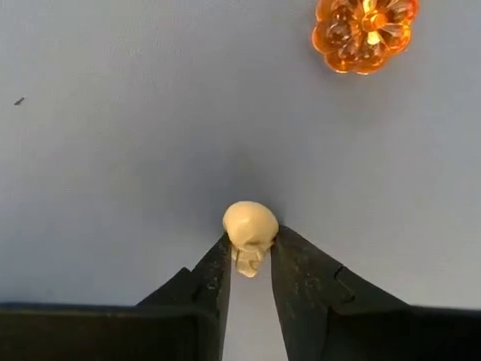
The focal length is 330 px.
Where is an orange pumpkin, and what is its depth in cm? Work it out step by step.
Position in the image: (363, 29)
Opposite edges: (311, 37), (410, 37)
Size in the image = 410 - 311 = 99 px
Real size ≈ 2.4 cm
Distance from the camera = focal length × real size / size in the image = 330 × 2.4 / 99 = 8.0 cm
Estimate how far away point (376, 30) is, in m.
0.080
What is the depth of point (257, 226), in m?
0.104
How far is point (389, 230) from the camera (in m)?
0.109
